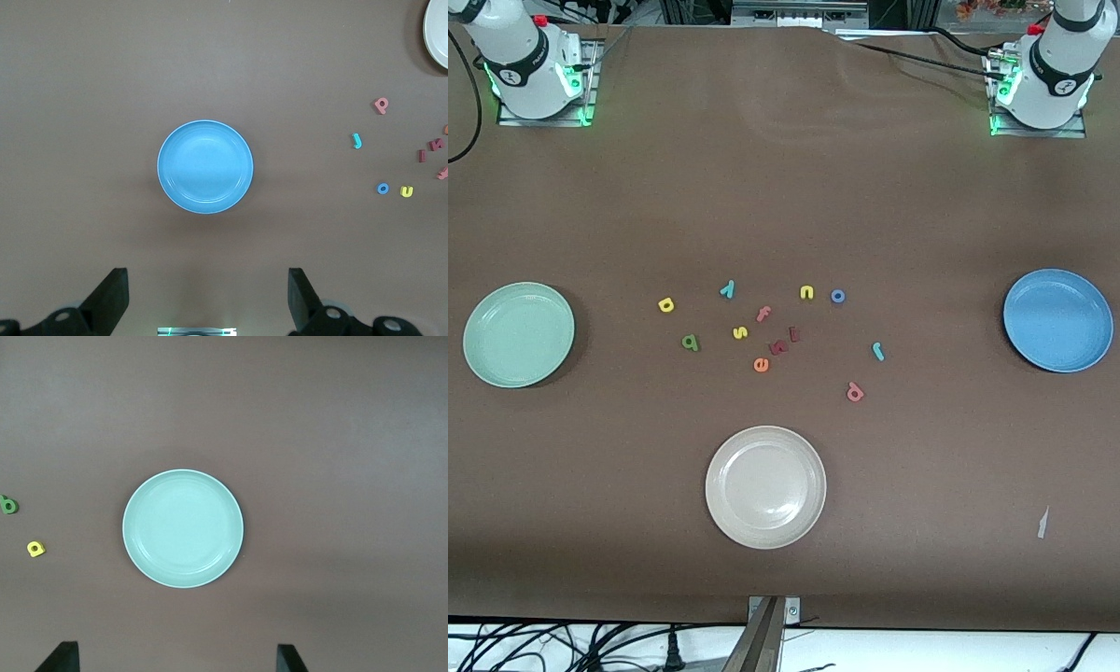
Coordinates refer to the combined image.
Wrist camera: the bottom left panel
For the green plate at (181, 528), the width is 8 inches.
